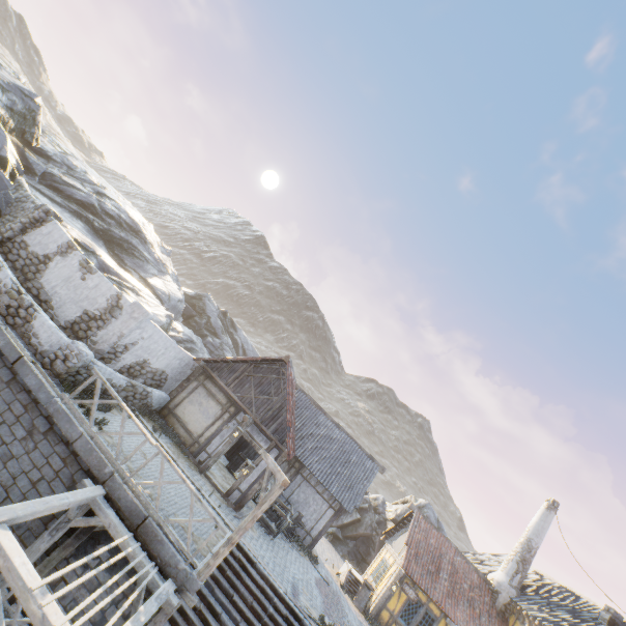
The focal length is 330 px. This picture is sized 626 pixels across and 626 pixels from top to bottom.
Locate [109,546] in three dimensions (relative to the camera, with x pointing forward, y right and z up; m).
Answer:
(7.01, -4.20, -4.83)

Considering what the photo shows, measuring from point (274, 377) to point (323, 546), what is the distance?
14.4 meters

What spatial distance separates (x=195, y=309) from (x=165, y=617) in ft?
94.4

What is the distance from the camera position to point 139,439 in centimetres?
1186

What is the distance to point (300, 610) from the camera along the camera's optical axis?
11308 millimetres

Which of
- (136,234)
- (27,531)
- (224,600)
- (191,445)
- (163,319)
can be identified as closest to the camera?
(27,531)

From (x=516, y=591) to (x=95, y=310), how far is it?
2588cm

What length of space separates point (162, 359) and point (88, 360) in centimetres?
354

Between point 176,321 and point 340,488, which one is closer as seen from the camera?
point 340,488

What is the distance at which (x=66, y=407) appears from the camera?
31.4 ft

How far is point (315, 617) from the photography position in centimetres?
1201

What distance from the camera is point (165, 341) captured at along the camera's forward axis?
536 inches

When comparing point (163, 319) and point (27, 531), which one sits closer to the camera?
point (27, 531)

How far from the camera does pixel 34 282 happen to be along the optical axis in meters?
12.2

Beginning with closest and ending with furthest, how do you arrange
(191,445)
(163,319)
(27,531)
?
(27,531) → (191,445) → (163,319)

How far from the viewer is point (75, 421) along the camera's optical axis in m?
9.36

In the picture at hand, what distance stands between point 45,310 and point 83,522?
7.54 meters

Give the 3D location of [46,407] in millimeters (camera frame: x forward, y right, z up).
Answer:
(9421, -7437, -2650)

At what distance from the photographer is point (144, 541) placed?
328 inches

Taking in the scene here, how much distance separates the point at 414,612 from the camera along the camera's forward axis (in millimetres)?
17340

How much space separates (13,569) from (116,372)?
768 cm

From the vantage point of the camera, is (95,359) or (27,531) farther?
(95,359)

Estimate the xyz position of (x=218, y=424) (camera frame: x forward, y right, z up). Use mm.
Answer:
(15117, -4266, -5033)
